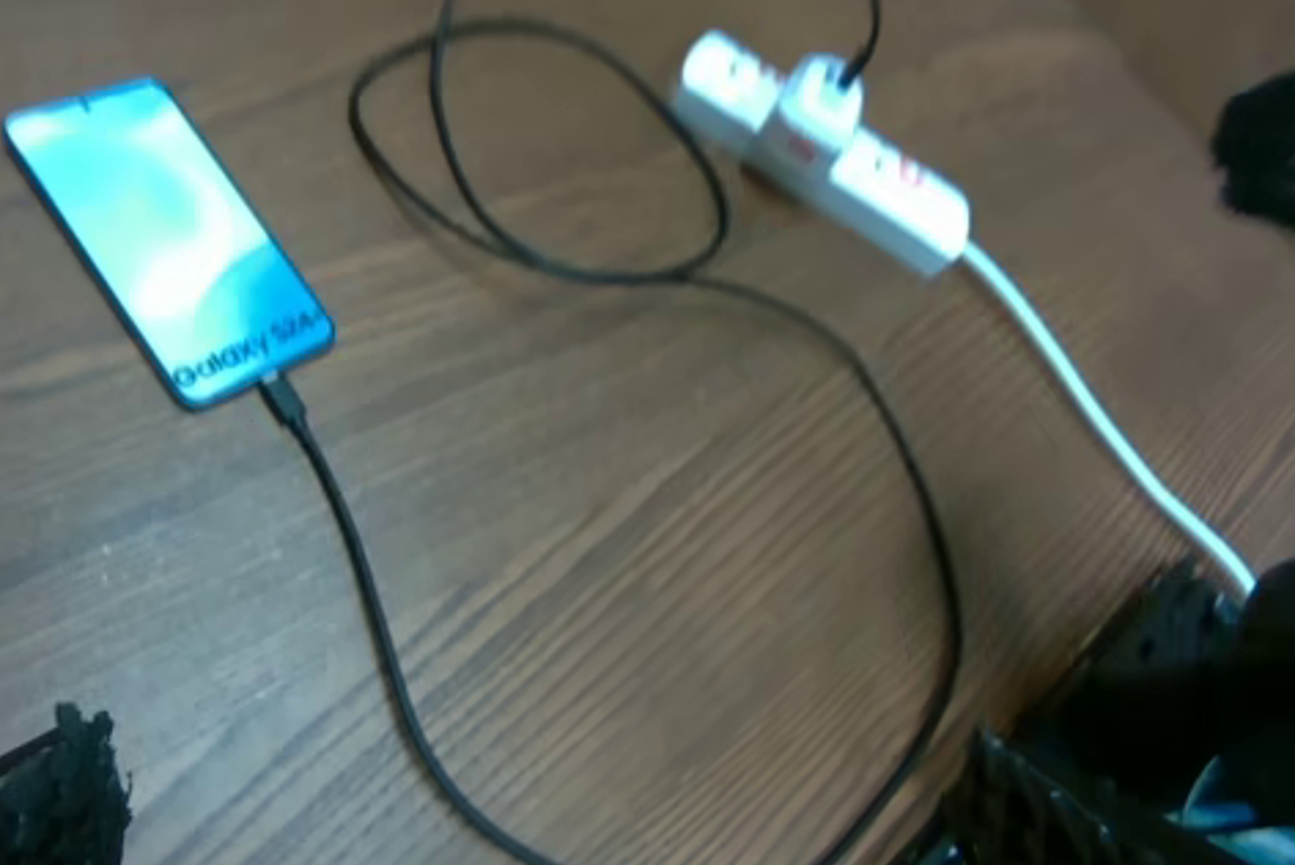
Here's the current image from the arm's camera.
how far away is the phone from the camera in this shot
38.2 cm

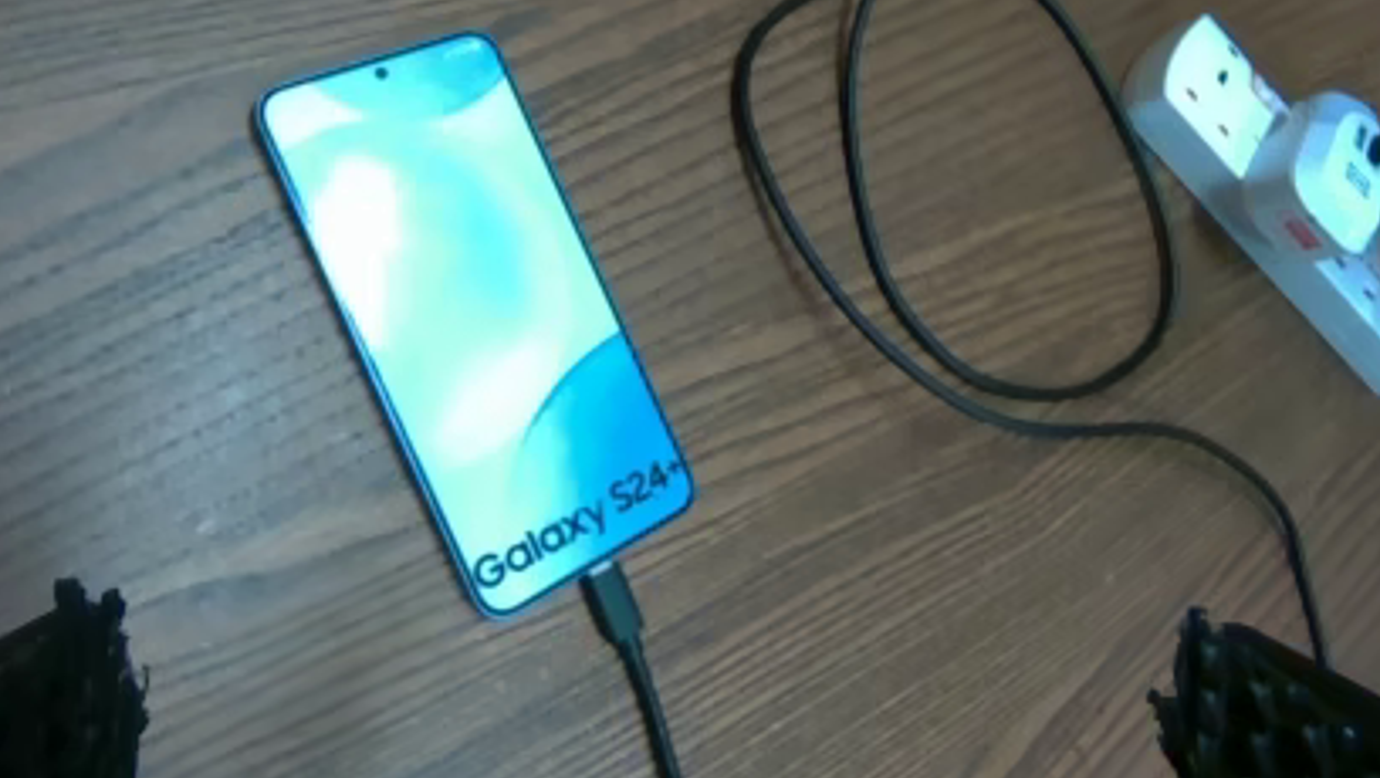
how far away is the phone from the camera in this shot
31.1 cm

